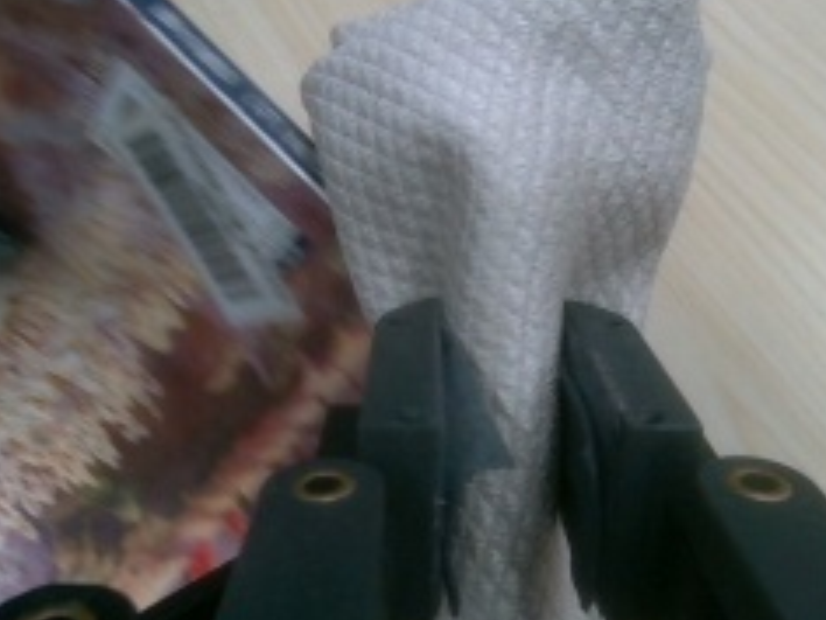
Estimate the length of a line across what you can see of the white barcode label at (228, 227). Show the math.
Real size ≈ 4.8 cm
Edge pixels: (112, 68), (293, 317)
Size in the image = √((293 - 112)² + (317 - 68)²) = 308 px
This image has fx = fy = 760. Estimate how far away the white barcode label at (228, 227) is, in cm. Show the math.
Distance from the camera = focal length · real size / size in the image = 760 · 4.8 / 308 = 11.8 cm
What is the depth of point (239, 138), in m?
0.111
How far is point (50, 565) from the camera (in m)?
0.163
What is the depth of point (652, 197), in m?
0.105
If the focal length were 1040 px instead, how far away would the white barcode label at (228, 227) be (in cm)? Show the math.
Distance from the camera = focal length · real size / size in the image = 1040 · 4.8 / 308 = 16.2 cm
